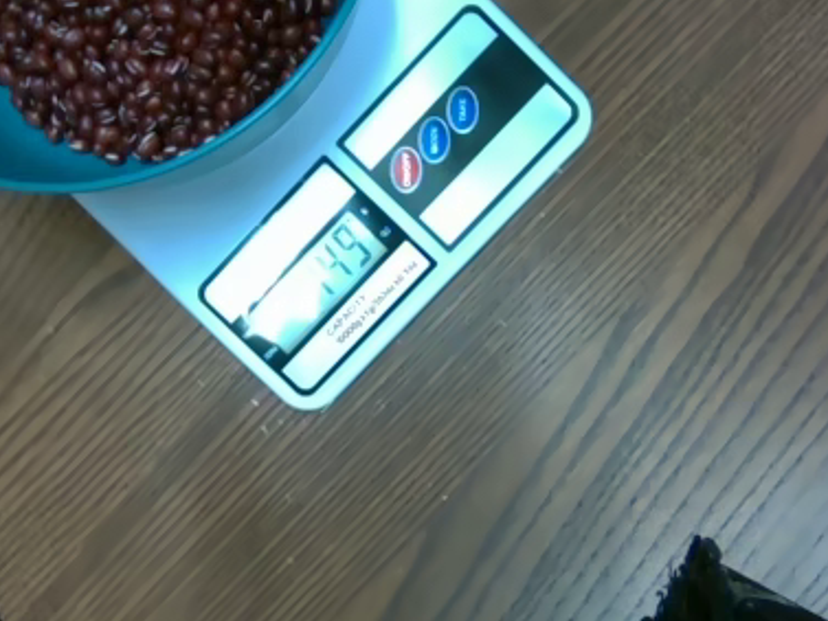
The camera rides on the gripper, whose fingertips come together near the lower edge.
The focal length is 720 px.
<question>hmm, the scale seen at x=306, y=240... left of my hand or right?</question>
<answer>Left, as far as I can tell.</answer>
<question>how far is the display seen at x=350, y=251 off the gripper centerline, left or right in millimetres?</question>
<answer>For the display seen at x=350, y=251: 3 millimetres to the right.</answer>
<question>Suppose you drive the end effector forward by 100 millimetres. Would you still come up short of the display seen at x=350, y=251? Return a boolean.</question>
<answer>true</answer>
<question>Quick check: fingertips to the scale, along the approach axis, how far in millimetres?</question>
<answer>Close to 174 millimetres.</answer>
